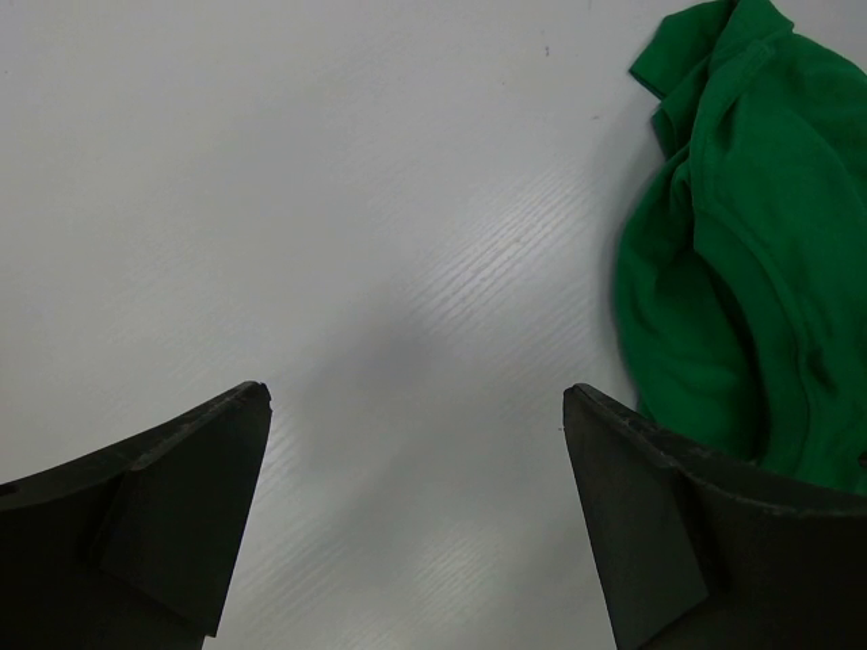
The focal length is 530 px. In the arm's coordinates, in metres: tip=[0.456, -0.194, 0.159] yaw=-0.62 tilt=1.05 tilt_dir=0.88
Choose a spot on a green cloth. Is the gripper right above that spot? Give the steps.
Green cloth: at (741, 278)
Going straight down, the gripper lands at: (394, 402)
Gap right in the picture ≈ 0.180 m
Gap up in the picture ≈ 0.062 m
Picture right, in the arm's axes = (cos(yaw), sin(yaw)) = (cos(-0.62), sin(-0.62)) = (0.814, -0.581)
Picture up, in the arm's axes = (-sin(yaw), cos(yaw)) = (0.581, 0.814)
Move = gap right * picture right + gap up * picture up = 0.180 * (0.814, -0.581) + 0.062 * (0.581, 0.814) = (0.183, -0.054) m
Goal = tip + move = (0.456, -0.194) + (0.183, -0.054) = (0.639, -0.248) m
Length of the move = sqrt(0.183^2 + (-0.054)^2) = 0.191 m
Lined up (within 0.02 m)? 0.191 >= 0.02, so no
